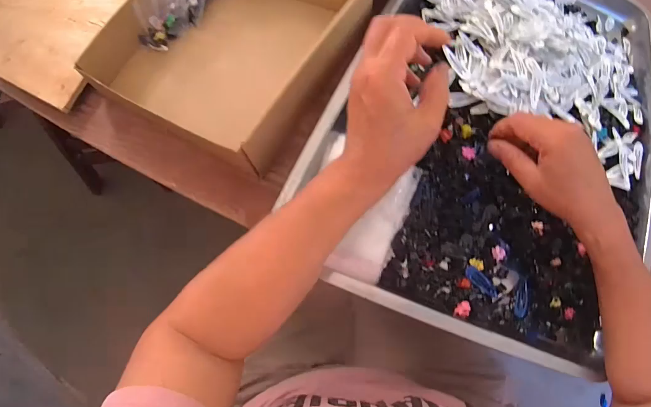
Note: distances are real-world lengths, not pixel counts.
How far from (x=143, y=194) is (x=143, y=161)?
5.238ft

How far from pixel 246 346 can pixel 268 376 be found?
23.7 cm

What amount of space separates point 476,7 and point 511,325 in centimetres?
38.7

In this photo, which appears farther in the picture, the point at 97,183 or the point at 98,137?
the point at 97,183

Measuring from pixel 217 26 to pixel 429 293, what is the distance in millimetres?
467

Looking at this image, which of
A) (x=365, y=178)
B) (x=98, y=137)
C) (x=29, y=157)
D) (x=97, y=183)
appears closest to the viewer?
(x=365, y=178)

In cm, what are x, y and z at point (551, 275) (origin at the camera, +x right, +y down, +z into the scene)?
(23.0, 7.4, 33.7)

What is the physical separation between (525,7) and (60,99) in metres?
0.66

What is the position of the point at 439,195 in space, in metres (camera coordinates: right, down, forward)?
(0.114, -0.009, 0.375)

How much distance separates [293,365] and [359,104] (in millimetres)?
380

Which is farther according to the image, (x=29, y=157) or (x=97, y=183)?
(x=29, y=157)

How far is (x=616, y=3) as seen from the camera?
464 millimetres

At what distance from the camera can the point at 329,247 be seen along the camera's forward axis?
29.9cm

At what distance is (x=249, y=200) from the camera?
16.60 inches

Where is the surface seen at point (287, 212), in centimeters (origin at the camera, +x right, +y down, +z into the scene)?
(-2.9, 0.7, 29.5)

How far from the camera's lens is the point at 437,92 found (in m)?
0.28

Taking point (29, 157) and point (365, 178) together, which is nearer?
point (365, 178)

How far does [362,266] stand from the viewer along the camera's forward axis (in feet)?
1.19

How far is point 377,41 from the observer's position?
0.26 m

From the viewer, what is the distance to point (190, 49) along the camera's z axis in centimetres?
50.8

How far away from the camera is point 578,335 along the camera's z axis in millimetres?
320

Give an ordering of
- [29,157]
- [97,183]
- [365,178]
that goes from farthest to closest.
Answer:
1. [29,157]
2. [97,183]
3. [365,178]

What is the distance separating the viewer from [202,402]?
25.0 centimetres
